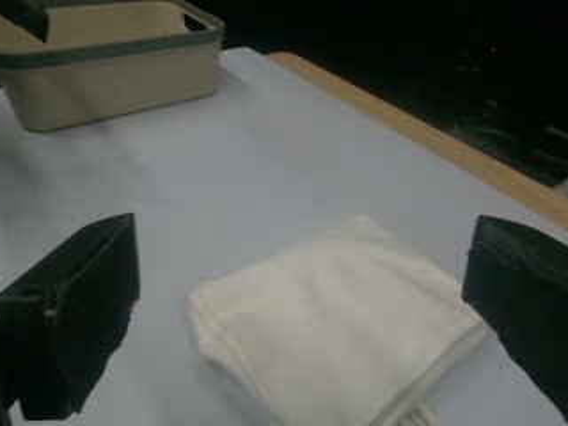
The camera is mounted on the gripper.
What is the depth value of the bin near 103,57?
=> about 39.2 cm
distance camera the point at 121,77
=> about 42.1 cm
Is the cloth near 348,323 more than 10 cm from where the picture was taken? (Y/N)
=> Y
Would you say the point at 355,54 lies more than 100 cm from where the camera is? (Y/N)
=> Y
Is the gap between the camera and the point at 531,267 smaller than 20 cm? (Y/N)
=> Y
